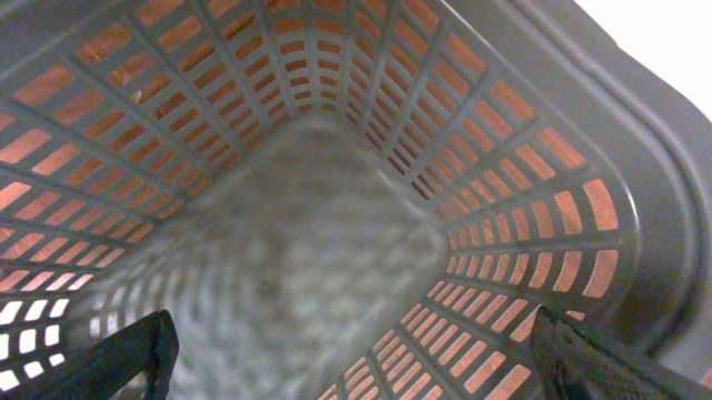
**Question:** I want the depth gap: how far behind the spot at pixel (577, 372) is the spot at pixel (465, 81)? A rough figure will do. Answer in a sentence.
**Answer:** I'd say 13 centimeters.

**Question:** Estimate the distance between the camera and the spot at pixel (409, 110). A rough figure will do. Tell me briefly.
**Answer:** Roughly 27 centimeters from the viewpoint.

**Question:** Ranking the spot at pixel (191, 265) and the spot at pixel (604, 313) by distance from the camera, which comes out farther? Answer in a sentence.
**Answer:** It would be the spot at pixel (191, 265).

